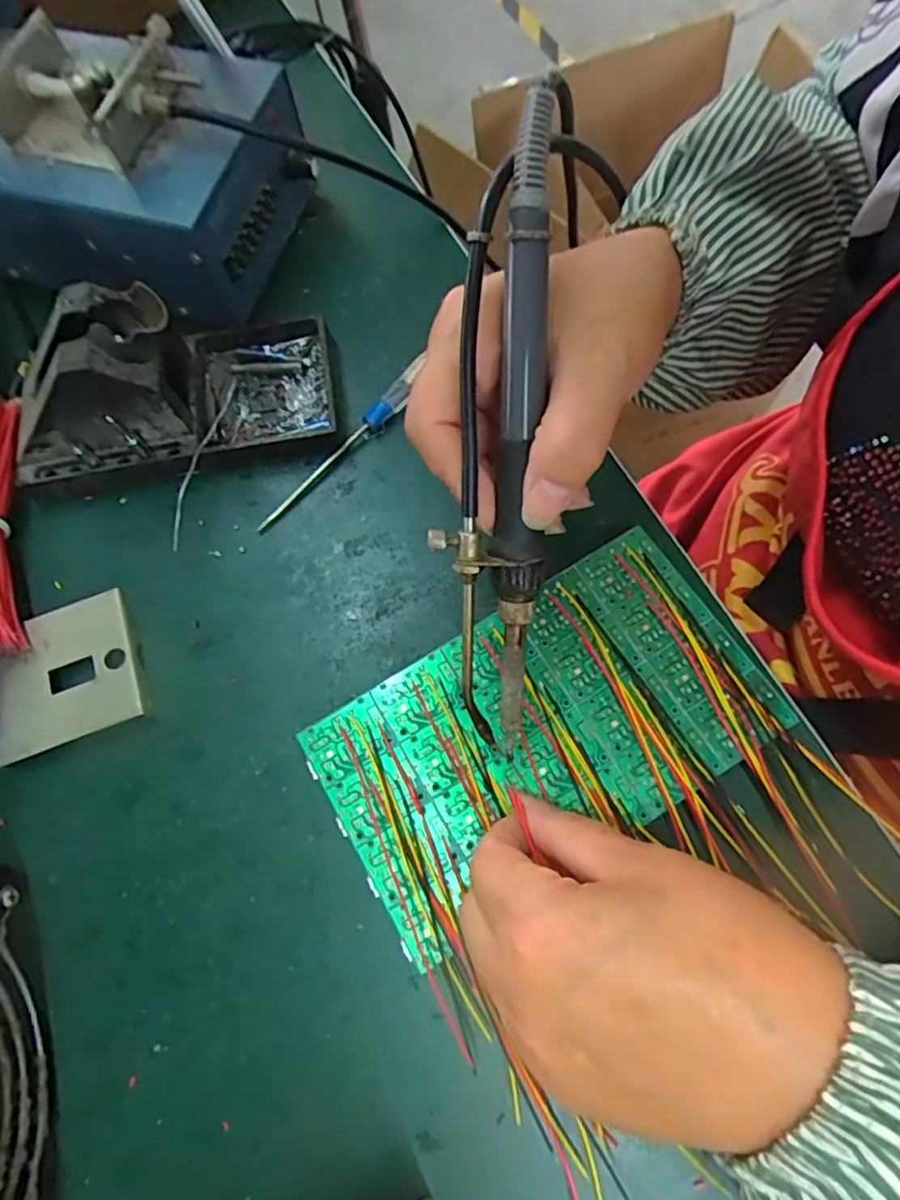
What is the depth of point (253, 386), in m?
0.32
